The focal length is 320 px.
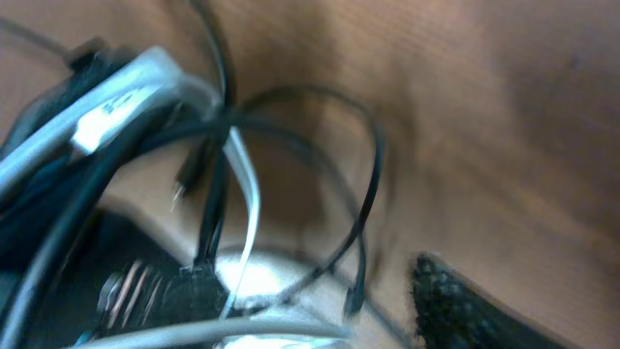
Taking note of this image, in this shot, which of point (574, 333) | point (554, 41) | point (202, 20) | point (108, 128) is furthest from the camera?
point (202, 20)

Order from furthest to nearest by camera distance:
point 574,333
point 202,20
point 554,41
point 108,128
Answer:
1. point 202,20
2. point 554,41
3. point 574,333
4. point 108,128

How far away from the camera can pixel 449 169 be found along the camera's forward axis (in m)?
0.219

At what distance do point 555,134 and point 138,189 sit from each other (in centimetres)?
31.2

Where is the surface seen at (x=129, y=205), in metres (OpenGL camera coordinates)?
(-0.144, -0.026, -0.253)

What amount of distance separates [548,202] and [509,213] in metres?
0.026

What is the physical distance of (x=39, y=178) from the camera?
0.344ft

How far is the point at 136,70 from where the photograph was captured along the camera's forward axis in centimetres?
12.0

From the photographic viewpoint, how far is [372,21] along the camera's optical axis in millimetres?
243

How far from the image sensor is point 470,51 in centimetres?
22.8

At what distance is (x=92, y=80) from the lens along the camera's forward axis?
11.6cm

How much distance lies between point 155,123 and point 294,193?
0.413 ft

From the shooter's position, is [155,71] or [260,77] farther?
[260,77]

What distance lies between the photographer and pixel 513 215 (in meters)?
0.208

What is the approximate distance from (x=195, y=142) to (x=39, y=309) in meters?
0.182

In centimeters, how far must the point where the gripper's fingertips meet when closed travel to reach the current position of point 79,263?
6.8

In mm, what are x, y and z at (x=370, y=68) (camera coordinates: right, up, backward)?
(48, 80, -238)

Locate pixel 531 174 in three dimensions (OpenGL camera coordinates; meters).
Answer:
(0.151, -0.001, -0.210)

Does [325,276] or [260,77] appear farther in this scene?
[260,77]

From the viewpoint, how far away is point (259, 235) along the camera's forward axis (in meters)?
0.233

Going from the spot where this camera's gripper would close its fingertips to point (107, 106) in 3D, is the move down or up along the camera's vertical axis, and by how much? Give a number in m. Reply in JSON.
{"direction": "up", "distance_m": 0.060}

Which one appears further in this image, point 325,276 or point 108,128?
point 325,276

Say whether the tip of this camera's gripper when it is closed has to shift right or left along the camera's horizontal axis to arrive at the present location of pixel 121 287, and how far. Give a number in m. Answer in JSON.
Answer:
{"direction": "left", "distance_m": 0.059}

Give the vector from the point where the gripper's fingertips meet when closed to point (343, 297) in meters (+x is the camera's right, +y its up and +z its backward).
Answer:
(0.025, -0.051, -0.123)

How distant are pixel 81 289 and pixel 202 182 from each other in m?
0.156

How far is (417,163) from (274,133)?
108 millimetres

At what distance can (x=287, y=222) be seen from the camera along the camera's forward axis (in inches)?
9.10
